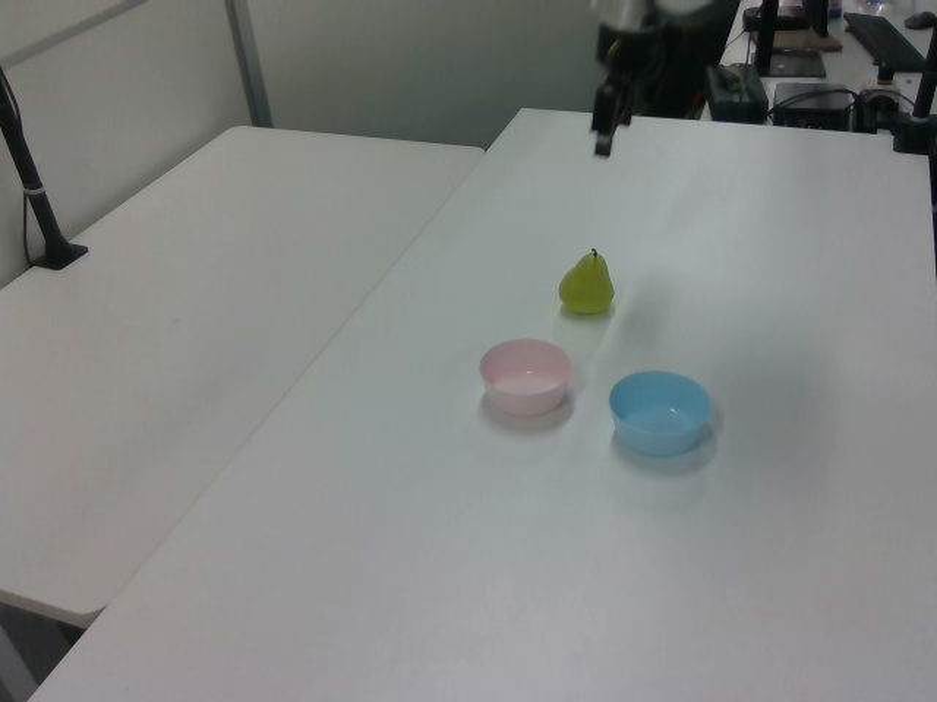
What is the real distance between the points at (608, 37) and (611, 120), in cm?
9.9
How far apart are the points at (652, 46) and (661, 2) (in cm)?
15.9
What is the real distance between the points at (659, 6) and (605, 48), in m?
0.16
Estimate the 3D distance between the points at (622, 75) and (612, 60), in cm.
2.2
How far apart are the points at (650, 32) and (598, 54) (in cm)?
7.0
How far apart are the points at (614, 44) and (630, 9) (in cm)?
5.1
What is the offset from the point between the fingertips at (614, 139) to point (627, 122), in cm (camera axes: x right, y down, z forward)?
2.2, -3.0, 2.4
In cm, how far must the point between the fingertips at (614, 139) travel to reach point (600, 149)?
5.5
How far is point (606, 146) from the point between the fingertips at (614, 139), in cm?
6.0
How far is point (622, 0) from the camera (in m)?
1.04
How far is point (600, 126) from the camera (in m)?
1.12
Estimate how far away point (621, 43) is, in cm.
108.3
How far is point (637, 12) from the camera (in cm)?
104.5
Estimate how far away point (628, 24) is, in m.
1.06
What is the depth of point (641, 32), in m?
1.08
